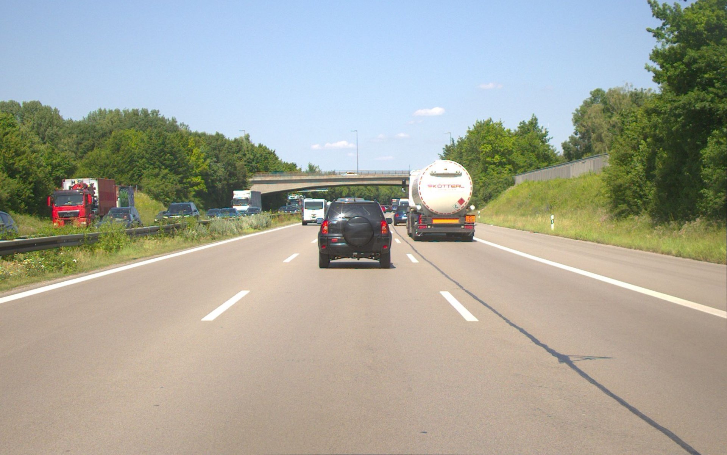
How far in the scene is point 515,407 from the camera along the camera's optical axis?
9883 millimetres

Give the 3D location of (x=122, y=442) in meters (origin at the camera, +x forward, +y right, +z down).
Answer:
(8.29, -1.53, 1.39)

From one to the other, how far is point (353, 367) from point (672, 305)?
8980 millimetres

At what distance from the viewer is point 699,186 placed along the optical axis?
54.8 meters

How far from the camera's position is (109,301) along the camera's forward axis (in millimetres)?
20183

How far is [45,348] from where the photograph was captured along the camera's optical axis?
1369 centimetres

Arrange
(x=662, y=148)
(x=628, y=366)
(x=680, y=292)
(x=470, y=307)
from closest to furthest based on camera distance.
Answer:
1. (x=628, y=366)
2. (x=470, y=307)
3. (x=680, y=292)
4. (x=662, y=148)

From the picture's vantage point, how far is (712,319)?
1748 centimetres

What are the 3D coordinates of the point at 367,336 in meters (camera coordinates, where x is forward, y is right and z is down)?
(15.10, 0.07, 1.31)

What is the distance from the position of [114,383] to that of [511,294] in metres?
12.1

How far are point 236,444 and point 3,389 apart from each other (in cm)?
327

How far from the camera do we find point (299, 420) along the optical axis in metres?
9.13

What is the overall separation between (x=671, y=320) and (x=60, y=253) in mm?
18944

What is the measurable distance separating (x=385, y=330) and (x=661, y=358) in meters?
3.69

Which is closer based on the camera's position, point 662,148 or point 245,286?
point 245,286

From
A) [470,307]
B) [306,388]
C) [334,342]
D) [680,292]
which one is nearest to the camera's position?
[306,388]

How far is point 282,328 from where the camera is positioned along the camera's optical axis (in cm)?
1605

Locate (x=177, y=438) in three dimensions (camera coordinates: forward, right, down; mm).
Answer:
(8516, -1206, 1406)

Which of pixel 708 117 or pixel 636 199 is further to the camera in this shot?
pixel 636 199

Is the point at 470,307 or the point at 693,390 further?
the point at 470,307

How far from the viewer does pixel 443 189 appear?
53099mm

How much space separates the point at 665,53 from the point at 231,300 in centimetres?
3804

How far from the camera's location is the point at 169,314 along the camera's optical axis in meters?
17.9
